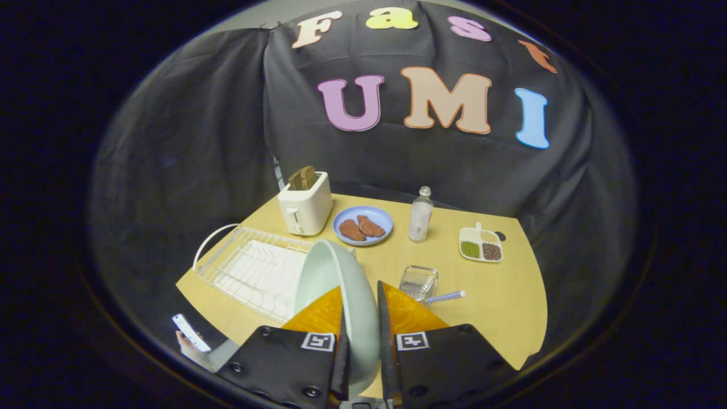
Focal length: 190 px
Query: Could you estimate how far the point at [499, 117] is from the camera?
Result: About 53.0 cm.
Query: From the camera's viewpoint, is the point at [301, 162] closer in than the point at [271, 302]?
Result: nope
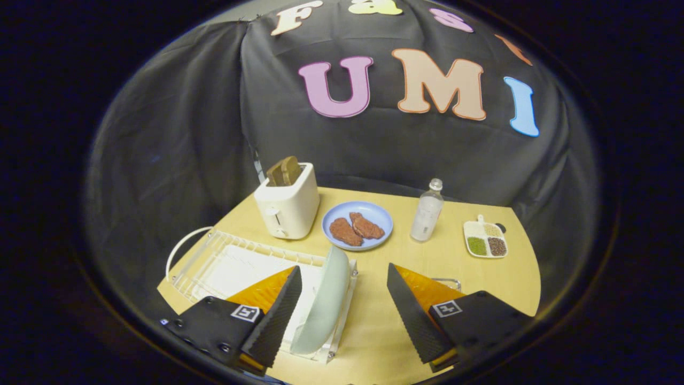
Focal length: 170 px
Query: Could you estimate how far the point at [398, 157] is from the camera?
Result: About 72.5 cm.
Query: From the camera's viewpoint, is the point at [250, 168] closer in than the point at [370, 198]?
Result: nope
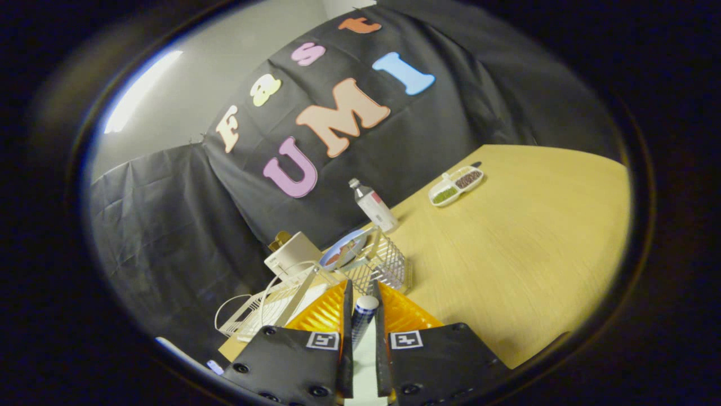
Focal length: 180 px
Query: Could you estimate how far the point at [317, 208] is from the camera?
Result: About 102.3 cm.
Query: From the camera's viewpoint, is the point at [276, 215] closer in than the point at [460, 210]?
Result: nope
